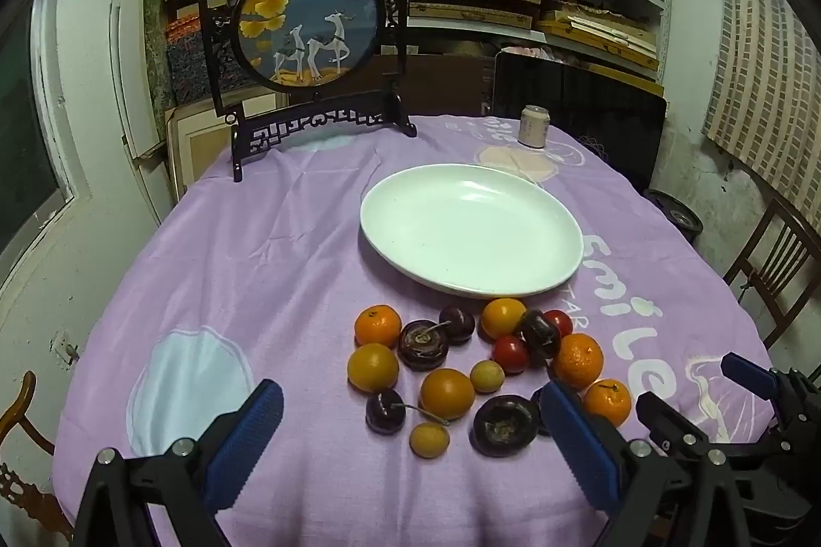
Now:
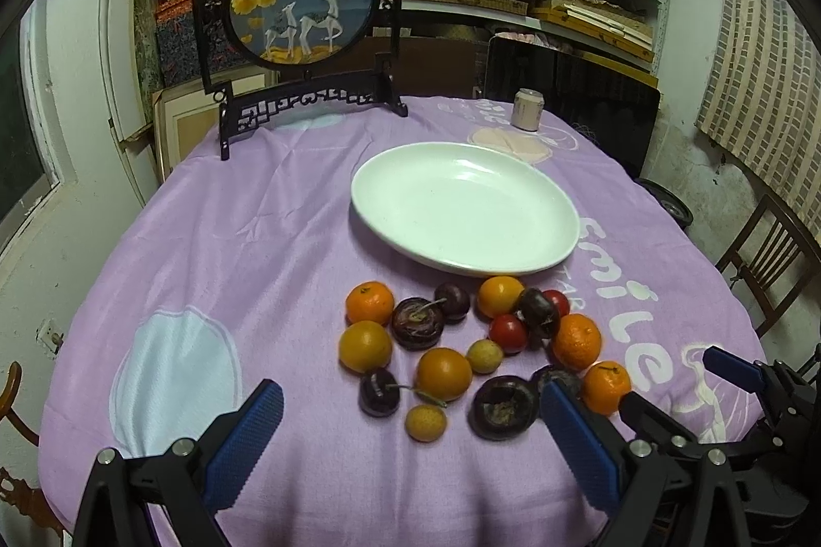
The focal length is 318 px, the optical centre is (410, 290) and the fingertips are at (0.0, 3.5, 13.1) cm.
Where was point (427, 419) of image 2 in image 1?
[430, 436]
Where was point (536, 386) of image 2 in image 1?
[536, 405]
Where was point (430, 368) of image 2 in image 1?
[434, 387]
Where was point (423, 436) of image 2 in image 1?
[426, 452]
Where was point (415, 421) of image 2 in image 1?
[419, 438]
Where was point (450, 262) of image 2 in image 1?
[455, 286]
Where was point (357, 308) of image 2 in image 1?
[365, 330]
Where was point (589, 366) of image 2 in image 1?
[590, 385]
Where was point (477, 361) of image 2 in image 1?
[479, 381]
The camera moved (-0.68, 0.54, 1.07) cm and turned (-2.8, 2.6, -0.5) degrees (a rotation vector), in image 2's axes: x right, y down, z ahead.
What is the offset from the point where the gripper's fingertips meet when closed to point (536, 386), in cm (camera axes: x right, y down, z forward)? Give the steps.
Same point in image 1: (536, 405)
Lens distortion: too large to triangulate
Depth by eye ≈ 19.7 cm
Right of the camera ≈ 8.5 cm
Down from the camera ≈ 6.5 cm
Offset = (right, down, depth) - fingertips = (8.5, 6.5, 19.7) - (0.0, 3.5, 13.1) = (8.5, 3.0, 6.6) cm
Is that point where the fingertips would close? no
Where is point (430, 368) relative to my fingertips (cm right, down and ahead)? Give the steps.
Same point in image 1: (434, 387)
Lens distortion: small
Without the rotation = (434, 387) rotated by (2.8, -2.6, 0.5) degrees = (419, 370)
Shift in x = 419 - 430 = -11 px
Pixels from centre = 419 - 410 = 9 px
Depth = (focal length · move right - pixels from centre · move ahead) / shift = (318 · (-0.68) - 9 · 1.07) / (-11) = (-216.24 - 9.63) / (-11) = -225.87 / (-11) = 20.5 cm
Right of the camera = (x - centre x) · depth / focal length = (430 - 410) · 20.5 / 318 = 1.3 cm
Down from the camera = (y - centre y) · depth / focal length = (368 - 290) · 20.5 / 318 = 5.0 cm
Offset = (right, down, depth) - fingertips = (1.3, 5.0, 20.5) - (0.0, 3.5, 13.1) = (1.3, 1.5, 7.4) cm
Is that point where the fingertips would close? no
